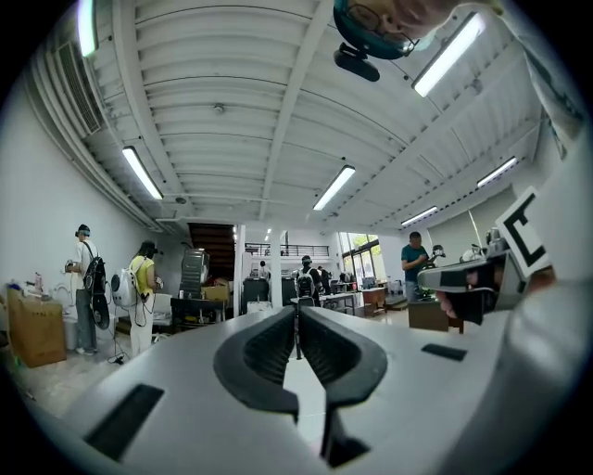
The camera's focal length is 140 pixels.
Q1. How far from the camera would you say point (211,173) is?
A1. 81.3 in

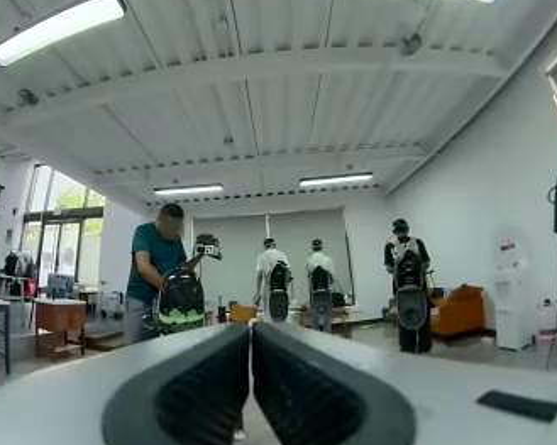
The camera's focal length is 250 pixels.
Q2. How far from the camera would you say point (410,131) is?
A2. 132.8 in

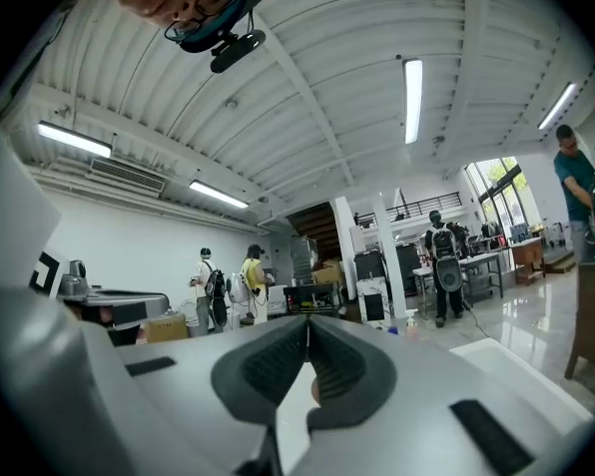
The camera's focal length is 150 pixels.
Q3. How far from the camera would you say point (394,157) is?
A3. 92.1 in

